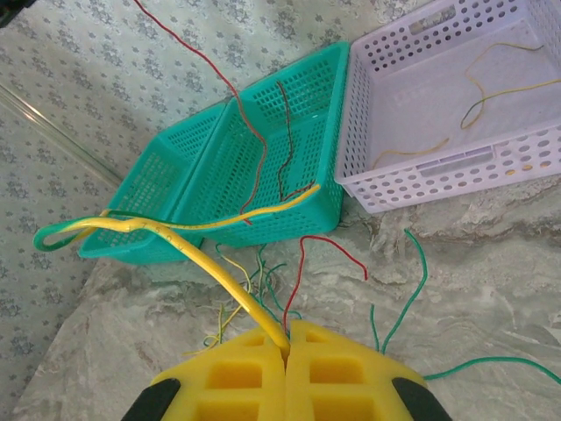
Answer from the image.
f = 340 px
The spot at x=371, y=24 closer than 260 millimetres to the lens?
Nope.
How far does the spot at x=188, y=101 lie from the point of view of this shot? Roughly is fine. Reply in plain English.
The depth of the spot at x=188, y=101 is 756 millimetres.
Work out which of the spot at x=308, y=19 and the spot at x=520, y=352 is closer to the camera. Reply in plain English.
The spot at x=308, y=19 and the spot at x=520, y=352 differ in depth, and the closer of them is the spot at x=520, y=352.
